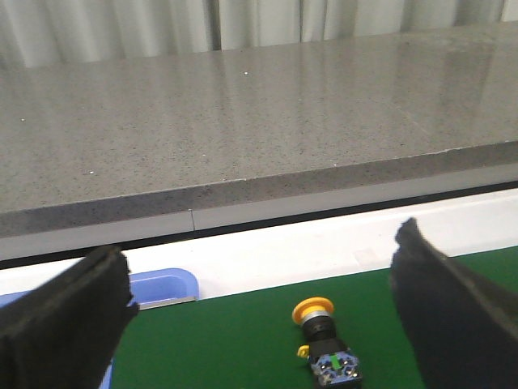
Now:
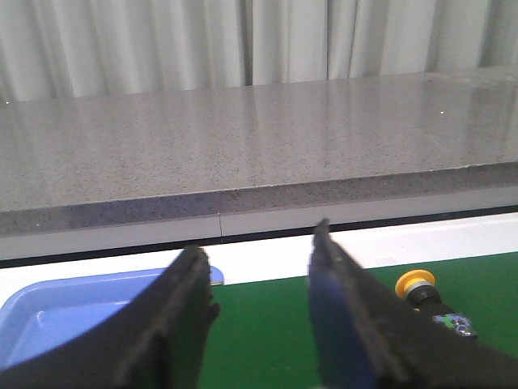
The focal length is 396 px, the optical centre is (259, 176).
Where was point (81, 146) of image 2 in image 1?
[34, 132]
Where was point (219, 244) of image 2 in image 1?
[191, 239]
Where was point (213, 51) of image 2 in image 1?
[176, 12]
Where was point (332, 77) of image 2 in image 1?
[305, 39]
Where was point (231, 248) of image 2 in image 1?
[204, 244]
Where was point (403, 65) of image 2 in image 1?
[379, 24]
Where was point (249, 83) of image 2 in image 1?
[218, 48]
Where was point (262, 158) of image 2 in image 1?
[234, 144]
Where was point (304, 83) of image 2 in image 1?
[277, 46]
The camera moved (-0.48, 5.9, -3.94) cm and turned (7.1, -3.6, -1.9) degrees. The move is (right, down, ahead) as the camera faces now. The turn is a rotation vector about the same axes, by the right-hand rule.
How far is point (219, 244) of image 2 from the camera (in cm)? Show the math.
In image 1: (191, 239)
Lens distortion: small
Corrected for the turn = (191, 239) rotated by (-7.1, 3.6, 1.9) degrees = (212, 288)
Parallax in y = 288 − 244 = 44 px
Pixels from centre = 288 − 176 = 112 px
Depth = (focal length × move down − pixels from centre × move ahead) / parallax = (396 × 5.9 − 112 × (-3.94)) / 44 = (2336.4 − (-441.28)) / 44 = 2777.68 / 44 = 63.1 cm
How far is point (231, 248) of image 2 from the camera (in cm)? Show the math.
In image 1: (204, 244)
Lens distortion: small
Corrected for the turn = (204, 244) rotated by (-7.1, 3.6, 1.9) degrees = (225, 294)
Parallax in y = 294 − 248 = 46 px
Pixels from centre = 294 − 176 = 118 px
Depth = (focal length × move down − pixels from centre × move ahead) / parallax = (396 × 5.9 − 118 × (-3.94)) / 46 = (2336.4 − (-464.92)) / 46 = 2801.32 / 46 = 60.9 cm
